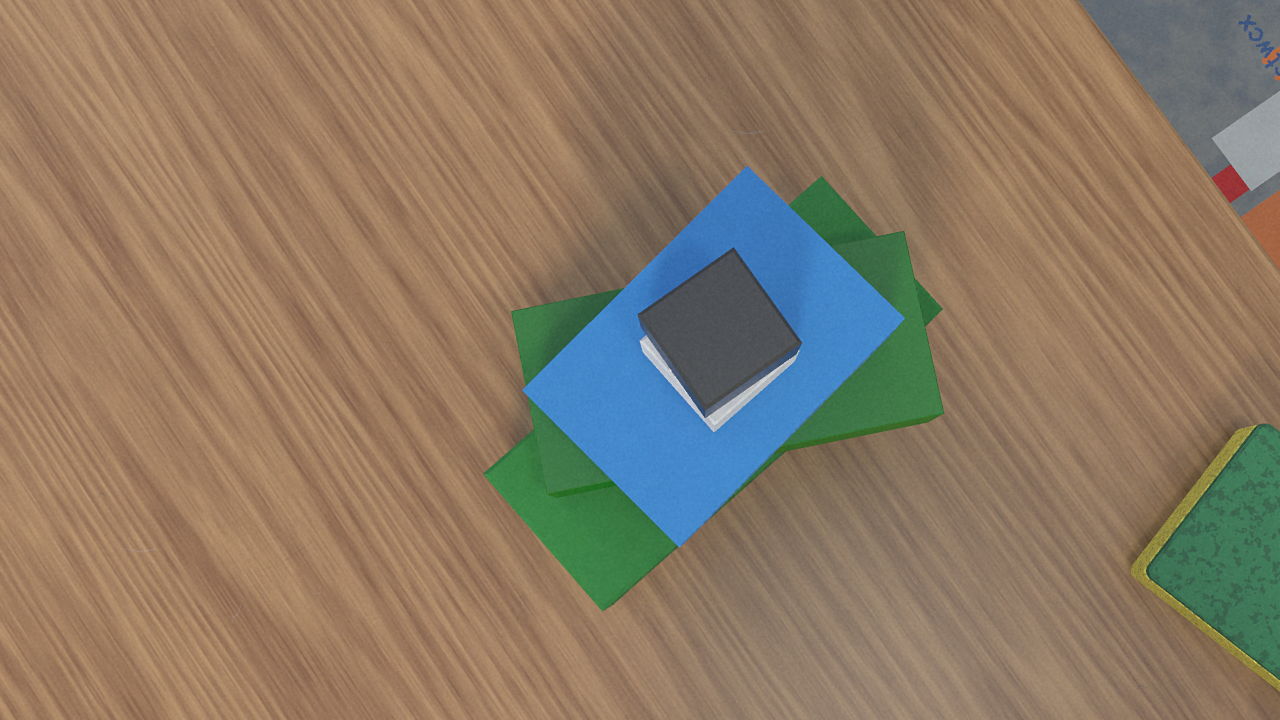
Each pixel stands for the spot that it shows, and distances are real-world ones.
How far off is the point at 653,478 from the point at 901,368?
0.10m

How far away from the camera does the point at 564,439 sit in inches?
22.04

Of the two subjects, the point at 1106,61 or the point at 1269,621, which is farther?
the point at 1106,61

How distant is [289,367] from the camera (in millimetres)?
683

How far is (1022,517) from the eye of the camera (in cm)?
66.8

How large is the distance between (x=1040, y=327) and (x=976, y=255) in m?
0.04

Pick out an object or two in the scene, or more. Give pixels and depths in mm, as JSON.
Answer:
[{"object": "block", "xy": [655, 416], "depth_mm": 511}]

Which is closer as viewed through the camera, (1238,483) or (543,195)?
(1238,483)

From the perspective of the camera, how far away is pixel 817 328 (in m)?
0.51

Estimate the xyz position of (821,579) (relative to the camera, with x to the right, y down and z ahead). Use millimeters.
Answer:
(66, 80, 668)

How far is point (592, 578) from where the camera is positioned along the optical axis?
59.6 cm

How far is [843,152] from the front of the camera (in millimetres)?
684

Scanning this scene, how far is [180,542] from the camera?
0.68m

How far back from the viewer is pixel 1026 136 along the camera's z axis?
68.3cm

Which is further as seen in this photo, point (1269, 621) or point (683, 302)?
point (1269, 621)

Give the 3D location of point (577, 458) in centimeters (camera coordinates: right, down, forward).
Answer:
(-1.9, 3.0, 55.9)

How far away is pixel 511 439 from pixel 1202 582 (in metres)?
0.25

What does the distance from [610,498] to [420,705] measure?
12.8 cm
